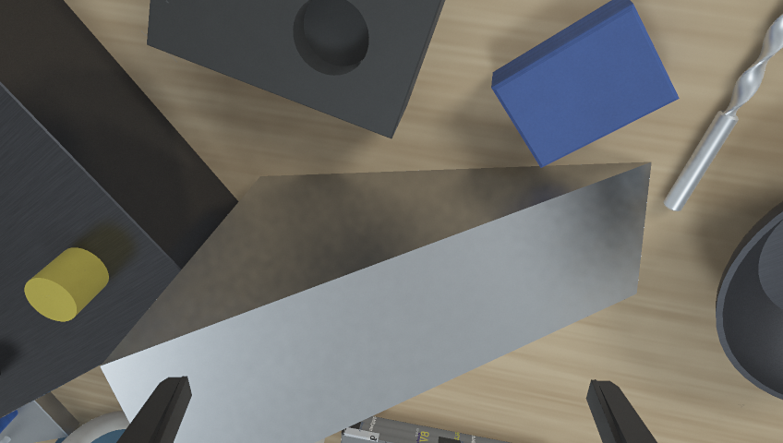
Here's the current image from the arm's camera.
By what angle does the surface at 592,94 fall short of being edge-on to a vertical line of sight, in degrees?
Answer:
90
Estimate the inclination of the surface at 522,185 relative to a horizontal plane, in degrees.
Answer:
90
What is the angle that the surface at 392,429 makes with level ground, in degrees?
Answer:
90
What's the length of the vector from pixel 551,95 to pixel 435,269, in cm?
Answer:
6.7
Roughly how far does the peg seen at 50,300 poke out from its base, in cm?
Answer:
1.9
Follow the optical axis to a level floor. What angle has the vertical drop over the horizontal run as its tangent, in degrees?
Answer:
57
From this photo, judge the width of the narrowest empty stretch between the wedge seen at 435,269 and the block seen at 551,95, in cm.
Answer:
0.8
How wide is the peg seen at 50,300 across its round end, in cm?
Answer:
1.9
